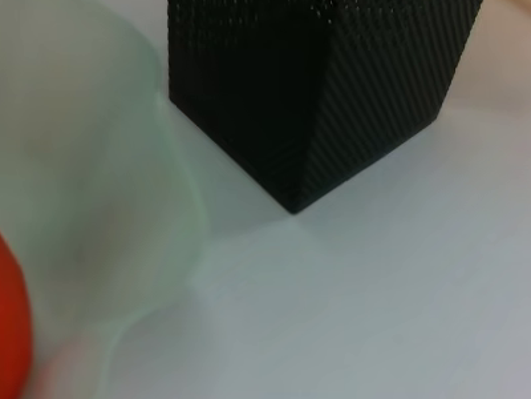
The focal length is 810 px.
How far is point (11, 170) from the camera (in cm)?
29.3
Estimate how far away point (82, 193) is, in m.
0.27
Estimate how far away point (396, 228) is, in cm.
28.0
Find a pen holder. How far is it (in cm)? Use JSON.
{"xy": [325, 0], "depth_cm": 21.0}
